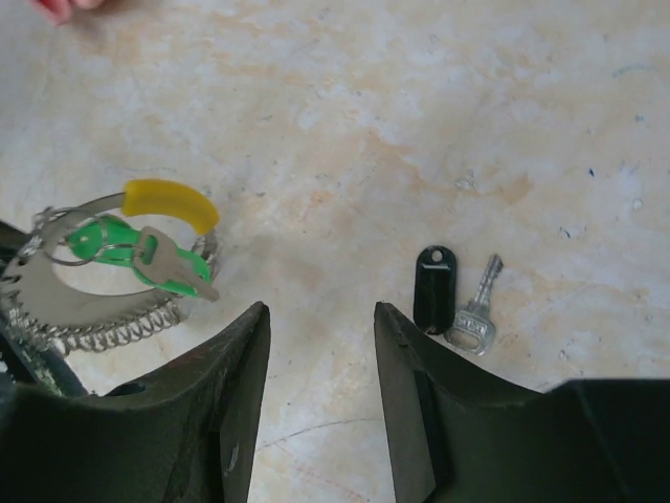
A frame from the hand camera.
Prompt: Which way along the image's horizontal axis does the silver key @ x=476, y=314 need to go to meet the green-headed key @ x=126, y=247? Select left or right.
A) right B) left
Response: B

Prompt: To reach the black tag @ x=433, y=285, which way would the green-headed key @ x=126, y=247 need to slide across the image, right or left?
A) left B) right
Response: B

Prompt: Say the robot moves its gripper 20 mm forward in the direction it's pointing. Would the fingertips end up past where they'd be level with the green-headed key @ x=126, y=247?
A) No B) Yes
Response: A

